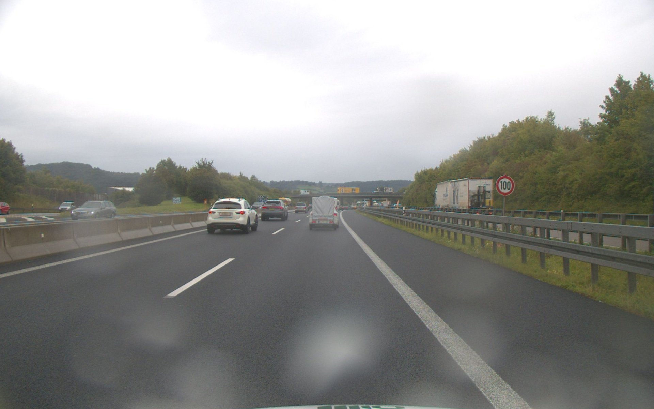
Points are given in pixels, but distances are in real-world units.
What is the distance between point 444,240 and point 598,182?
93.7 feet

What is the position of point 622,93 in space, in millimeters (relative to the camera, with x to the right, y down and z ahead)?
(26905, -9514, 51089)

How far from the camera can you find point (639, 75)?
50.2 m

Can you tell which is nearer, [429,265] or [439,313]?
[439,313]

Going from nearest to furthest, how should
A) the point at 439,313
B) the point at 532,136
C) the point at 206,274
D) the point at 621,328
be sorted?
the point at 621,328
the point at 439,313
the point at 206,274
the point at 532,136

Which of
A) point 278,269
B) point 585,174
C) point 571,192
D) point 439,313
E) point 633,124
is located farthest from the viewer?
point 571,192

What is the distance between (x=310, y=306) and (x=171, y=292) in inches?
106

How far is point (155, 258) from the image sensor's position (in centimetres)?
1459

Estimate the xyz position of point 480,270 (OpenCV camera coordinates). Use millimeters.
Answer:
(3465, 1558, 12902)

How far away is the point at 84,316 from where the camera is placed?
23.7 ft

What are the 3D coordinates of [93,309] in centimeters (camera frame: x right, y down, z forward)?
(-337, 146, 777)

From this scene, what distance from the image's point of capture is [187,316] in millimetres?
7452

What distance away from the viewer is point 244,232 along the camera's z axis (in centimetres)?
2546

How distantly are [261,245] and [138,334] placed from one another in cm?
1303

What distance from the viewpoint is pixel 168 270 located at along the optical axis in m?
12.3

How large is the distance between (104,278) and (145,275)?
2.57 feet

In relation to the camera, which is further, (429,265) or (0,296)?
(429,265)

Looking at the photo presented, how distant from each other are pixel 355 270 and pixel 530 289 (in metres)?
3.89

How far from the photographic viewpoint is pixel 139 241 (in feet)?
67.4

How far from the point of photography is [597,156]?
45.1 m

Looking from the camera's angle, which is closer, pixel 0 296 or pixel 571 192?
pixel 0 296

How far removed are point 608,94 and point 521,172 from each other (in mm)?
15647

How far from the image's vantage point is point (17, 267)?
12.4m
